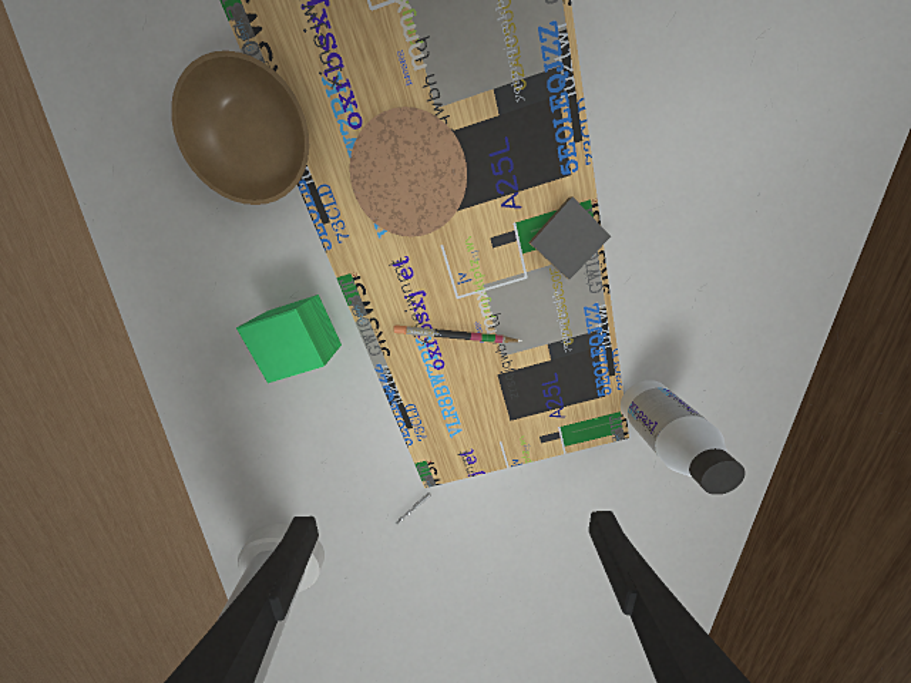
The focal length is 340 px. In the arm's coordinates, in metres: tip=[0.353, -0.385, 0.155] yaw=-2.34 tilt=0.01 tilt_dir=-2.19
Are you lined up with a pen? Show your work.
Pen: pixel (453, 335)
Spot straight below the gripper: (450, 335)
Error right in the image ≈ 0.002 m
Error up in the image ≈ 0.001 m
Image right, in the arm's axes = (cos(yaw), sin(yaw)) = (cos(-2.34), sin(-2.34)) = (-0.696, -0.718)
Image up, in the arm's axes = (-sin(yaw), cos(yaw)) = (0.718, -0.696)
Move = error right * image right + error up * image up = 0.002 * (-0.696, -0.718) + 0.001 * (0.718, -0.696) = (-0.001, -0.002) m
New position = tip + move = (0.353, -0.385) + (-0.001, -0.002) = (0.352, -0.387) m
Length of the move = sqrt((-0.001)^2 + (-0.002)^2) = 0.002 m
Lined up (within 0.02 m)? 0.002 < 0.02, so yes
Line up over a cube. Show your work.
Cube: pixel (291, 339)
Spot straight below the gripper: (450, 335)
Error right in the image ≈ -0.119 m
Error up in the image ≈ 0.015 m
Image right, in the arm's axes = (cos(yaw), sin(yaw)) = (cos(-2.34), sin(-2.34)) = (-0.696, -0.718)
Image up, in the arm's axes = (-sin(yaw), cos(yaw)) = (0.718, -0.696)
Move = error right * image right + error up * image up = -0.119 * (-0.696, -0.718) + 0.015 * (0.718, -0.696) = (0.094, 0.075) m
New position = tip + move = (0.353, -0.385) + (0.094, 0.075) = (0.447, -0.310) m
Length of the move = sqrt(0.094^2 + 0.075^2) = 0.120 m
Lined up before moving (within 0.02 m)? 0.120 >= 0.02, so no
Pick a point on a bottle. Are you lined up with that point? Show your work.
Bottle: pixel (681, 437)
Spot straight below the gripper: (450, 335)
Error right in the image ≈ 0.173 m
Error up in the image ≈ -0.061 m
Image right, in the arm's axes = (cos(yaw), sin(yaw)) = (cos(-2.34), sin(-2.34)) = (-0.696, -0.718)
Image up, in the arm's axes = (-sin(yaw), cos(yaw)) = (0.718, -0.696)
Move = error right * image right + error up * image up = 0.173 * (-0.696, -0.718) + (-0.061) * (0.718, -0.696) = (-0.164, -0.082) m
New position = tip + move = (0.353, -0.385) + (-0.164, -0.082) = (0.189, -0.467) m
Length of the move = sqrt((-0.164)^2 + (-0.082)^2) = 0.183 m
Lined up (within 0.02 m)? 0.183 >= 0.02, so no
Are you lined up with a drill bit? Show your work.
Drill bit: pixel (414, 507)
Spot straight below the gripper: (450, 335)
Error right in the image ≈ -0.043 m
Error up in the image ≈ -0.199 m
Image right, in the arm's axes = (cos(yaw), sin(yaw)) = (cos(-2.34), sin(-2.34)) = (-0.696, -0.718)
Image up, in the arm's axes = (-sin(yaw), cos(yaw)) = (0.718, -0.696)
Move = error right * image right + error up * image up = -0.043 * (-0.696, -0.718) + (-0.199) * (0.718, -0.696) = (-0.113, 0.169) m
New position = tip + move = (0.353, -0.385) + (-0.113, 0.169) = (0.240, -0.216) m
Length of the move = sqrt((-0.113)^2 + 0.169^2) = 0.203 m
Lined up (within 0.02 m)? 0.203 >= 0.02, so no
